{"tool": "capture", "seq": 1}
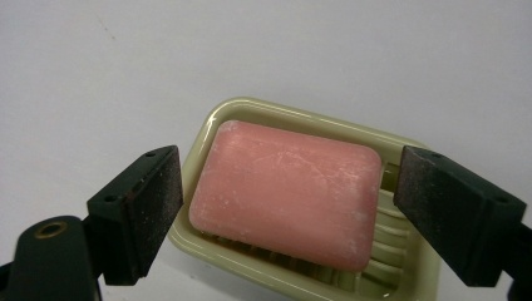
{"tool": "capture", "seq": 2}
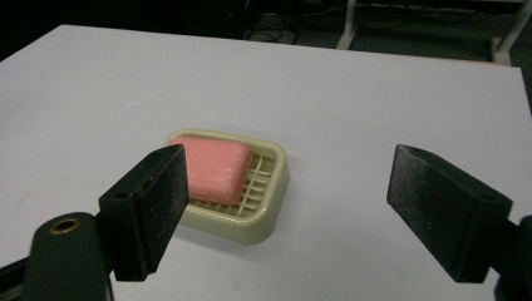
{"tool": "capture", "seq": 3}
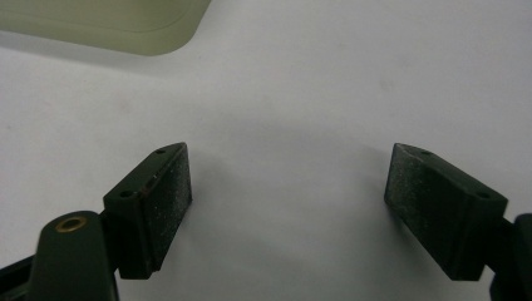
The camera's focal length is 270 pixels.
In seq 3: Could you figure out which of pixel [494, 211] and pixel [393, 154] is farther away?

pixel [393, 154]

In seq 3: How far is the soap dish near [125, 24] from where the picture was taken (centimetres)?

12.2 cm

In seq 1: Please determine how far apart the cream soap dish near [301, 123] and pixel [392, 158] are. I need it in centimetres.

4.9 cm

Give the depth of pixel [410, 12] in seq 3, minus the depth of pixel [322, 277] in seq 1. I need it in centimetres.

3.6 cm

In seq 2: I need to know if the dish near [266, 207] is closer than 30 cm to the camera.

yes

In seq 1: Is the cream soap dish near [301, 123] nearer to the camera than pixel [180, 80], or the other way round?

the cream soap dish near [301, 123]

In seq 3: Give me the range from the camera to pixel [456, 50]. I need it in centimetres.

14.1 cm

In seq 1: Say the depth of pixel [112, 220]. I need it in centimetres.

6.4 cm

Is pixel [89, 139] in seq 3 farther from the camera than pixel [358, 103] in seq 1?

no

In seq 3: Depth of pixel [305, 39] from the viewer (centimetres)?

14.3 cm

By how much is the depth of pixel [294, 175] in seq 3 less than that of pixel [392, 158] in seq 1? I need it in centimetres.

2.9 cm

